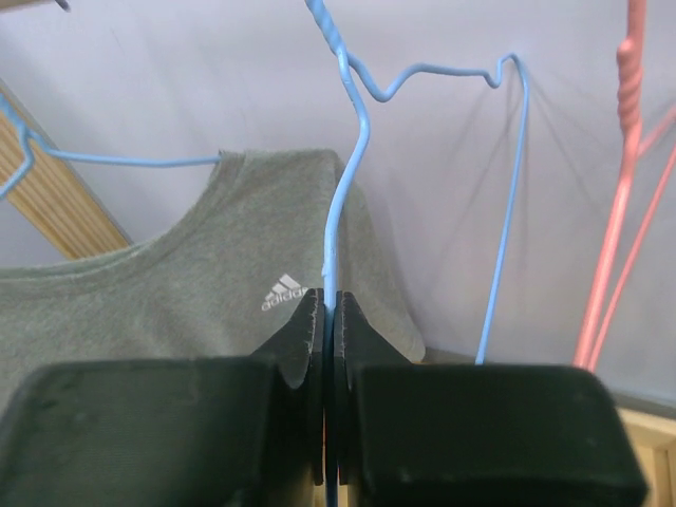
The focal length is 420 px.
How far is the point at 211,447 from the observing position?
35 millimetres

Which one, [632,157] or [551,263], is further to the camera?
[551,263]

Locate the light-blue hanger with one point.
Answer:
[354, 158]

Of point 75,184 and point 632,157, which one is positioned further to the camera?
point 75,184

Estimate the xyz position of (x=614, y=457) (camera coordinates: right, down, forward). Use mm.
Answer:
(20, 15, 30)

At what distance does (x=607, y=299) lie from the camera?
16.97 inches

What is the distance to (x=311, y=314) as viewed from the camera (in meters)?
0.119

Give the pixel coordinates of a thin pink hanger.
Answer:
[618,211]

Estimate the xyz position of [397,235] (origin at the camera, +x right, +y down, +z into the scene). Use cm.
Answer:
(6.7, -2.1, 48.0)

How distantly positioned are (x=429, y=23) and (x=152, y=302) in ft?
1.005

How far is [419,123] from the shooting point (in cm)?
36.5

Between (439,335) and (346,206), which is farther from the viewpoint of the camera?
(439,335)

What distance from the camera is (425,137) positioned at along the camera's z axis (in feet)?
1.228

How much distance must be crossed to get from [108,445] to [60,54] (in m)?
0.608

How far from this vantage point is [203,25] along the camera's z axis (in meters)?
0.388

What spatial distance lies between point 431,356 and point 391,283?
17.8 cm

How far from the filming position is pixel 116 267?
30.4 cm

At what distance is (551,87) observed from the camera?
0.301 metres
